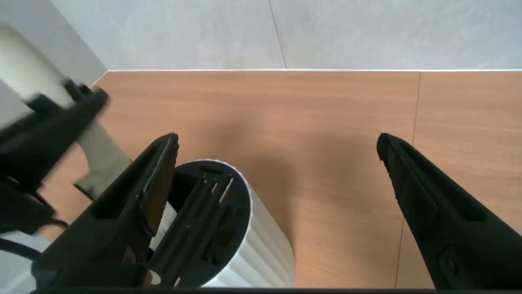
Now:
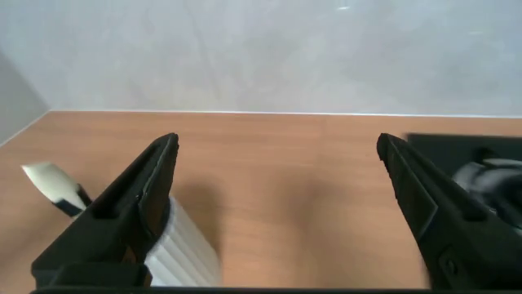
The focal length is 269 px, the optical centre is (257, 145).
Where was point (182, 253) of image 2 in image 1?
[259, 258]
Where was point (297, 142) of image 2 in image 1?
[383, 108]
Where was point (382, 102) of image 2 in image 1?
[512, 53]
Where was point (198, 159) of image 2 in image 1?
[261, 126]
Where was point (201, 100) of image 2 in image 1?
[262, 57]
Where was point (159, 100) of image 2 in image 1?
[215, 57]
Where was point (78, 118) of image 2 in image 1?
[134, 79]
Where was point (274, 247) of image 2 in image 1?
[360, 242]
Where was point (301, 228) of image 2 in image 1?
[395, 220]
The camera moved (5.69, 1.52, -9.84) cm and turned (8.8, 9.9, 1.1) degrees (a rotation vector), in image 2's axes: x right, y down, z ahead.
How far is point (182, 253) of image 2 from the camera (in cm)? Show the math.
Same point in image 1: (259, 258)
Lens distortion: small
Corrected for the turn = (259, 258) rotated by (-8.8, -9.9, -1.1) degrees = (213, 313)
Disparity in y = 313 − 253 = 60 px
Pixels from centre = 313 − 145 = 168 px
Depth = (focal length × move down − pixels from centre × move ahead) / disparity = (269 × 1.52 − 168 × (-9.84)) / 60 = (408.88 − (-1653.12)) / 60 = 2062 / 60 = 34.4 cm
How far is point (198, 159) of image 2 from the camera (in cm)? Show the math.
Same point in image 1: (261, 126)
Lens distortion: small
Corrected for the turn = (261, 126) rotated by (-8.8, -9.9, -1.1) degrees = (214, 168)
Disparity in x = 214 − 198 = 16 px
Pixels from centre = 214 − 257 = -43 px
Depth = (focal length × move right − pixels from centre × move ahead) / disparity = (269 × 5.69 − (-43) × (-9.84)) / 16 = (1530.61 − 423.12) / 16 = 1107.49 / 16 = 69.2 cm
